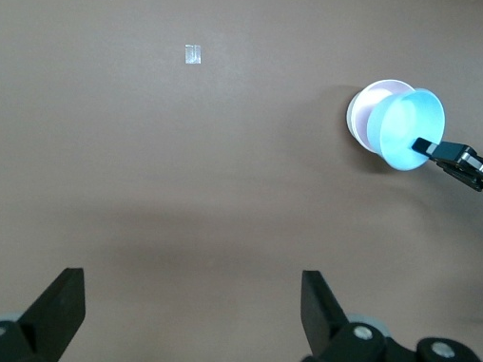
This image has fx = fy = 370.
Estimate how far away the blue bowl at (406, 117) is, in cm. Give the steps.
Actual span ≈ 11.5 cm
Edge pixels: (380, 155), (435, 96)
Apparent span = √((435 − 380)² + (155 − 96)²) = 81 px
Distance from the camera = focal length × actual span ÷ apparent span = 370 × 11.5 ÷ 81 = 52.5 cm
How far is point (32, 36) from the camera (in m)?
0.586
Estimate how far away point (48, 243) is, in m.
0.601
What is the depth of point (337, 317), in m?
0.114
